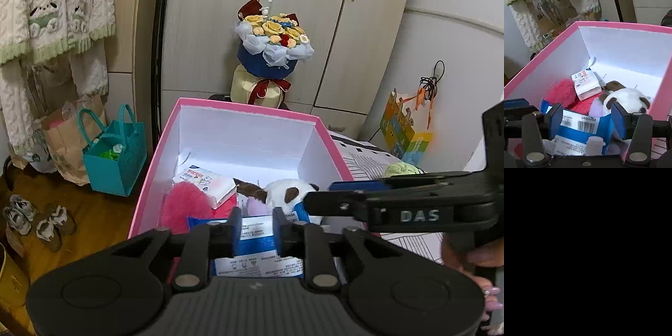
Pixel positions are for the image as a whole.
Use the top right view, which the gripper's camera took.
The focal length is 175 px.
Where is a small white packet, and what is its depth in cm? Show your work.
Position in the image: (585, 84)
Edge pixels: (574, 89), (597, 78)
Size in the image = √((597 - 574)² + (89 - 78)²) = 25 px
Real size ≈ 4.4 cm
Distance from the camera = focal length × real size / size in the image = 175 × 4.4 / 25 = 30.8 cm
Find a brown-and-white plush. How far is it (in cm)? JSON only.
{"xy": [625, 97], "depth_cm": 21.4}
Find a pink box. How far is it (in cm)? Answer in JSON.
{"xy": [670, 74], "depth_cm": 19.2}
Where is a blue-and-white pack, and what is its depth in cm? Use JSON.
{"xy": [581, 127], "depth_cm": 21.0}
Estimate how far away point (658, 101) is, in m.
0.169
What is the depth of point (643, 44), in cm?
28.0
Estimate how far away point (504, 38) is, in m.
1.434
